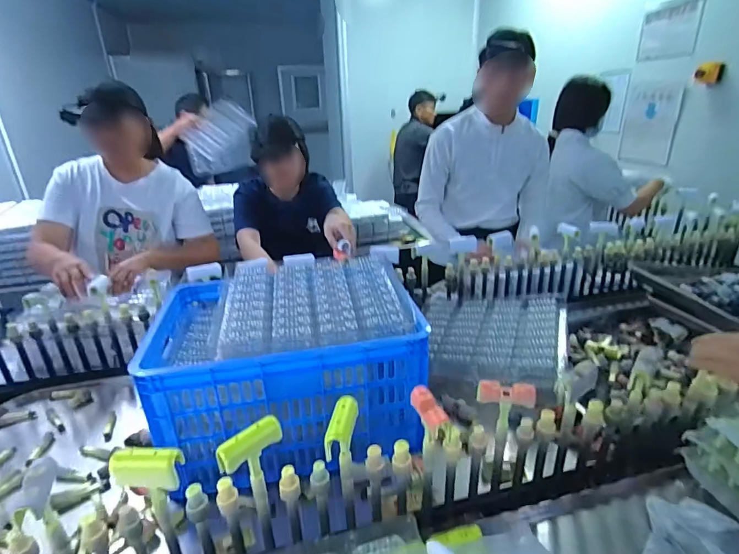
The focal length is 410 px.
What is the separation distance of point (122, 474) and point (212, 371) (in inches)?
8.08

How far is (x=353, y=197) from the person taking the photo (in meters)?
2.03

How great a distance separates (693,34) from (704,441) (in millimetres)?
1858

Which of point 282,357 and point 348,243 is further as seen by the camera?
point 348,243

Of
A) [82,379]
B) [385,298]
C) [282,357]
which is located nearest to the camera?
[282,357]

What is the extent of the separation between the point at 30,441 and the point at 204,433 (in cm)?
58.0

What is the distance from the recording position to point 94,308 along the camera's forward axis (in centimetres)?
102.2

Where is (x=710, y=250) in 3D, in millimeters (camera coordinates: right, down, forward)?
(1227, -96, 1493)

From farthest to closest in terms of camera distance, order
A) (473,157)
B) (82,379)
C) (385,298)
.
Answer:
(473,157) → (82,379) → (385,298)

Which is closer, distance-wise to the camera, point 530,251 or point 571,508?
point 571,508

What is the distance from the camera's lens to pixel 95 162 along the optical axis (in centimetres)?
133.5

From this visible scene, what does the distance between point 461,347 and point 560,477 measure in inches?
13.11

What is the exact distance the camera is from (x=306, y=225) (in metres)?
1.65

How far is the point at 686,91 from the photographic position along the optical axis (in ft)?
5.92

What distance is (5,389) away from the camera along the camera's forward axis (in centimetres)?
98.3

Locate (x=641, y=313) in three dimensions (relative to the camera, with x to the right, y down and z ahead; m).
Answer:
(0.822, 0.111, 1.251)

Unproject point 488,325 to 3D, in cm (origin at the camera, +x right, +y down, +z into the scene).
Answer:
(28.8, 11.8, 100.4)

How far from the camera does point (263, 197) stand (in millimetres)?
1632

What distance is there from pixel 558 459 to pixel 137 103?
4.770 feet

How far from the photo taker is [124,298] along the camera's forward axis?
1.13 metres

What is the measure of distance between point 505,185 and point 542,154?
17.4 centimetres

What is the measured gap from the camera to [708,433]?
2.252 ft

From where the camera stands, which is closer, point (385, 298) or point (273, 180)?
point (385, 298)
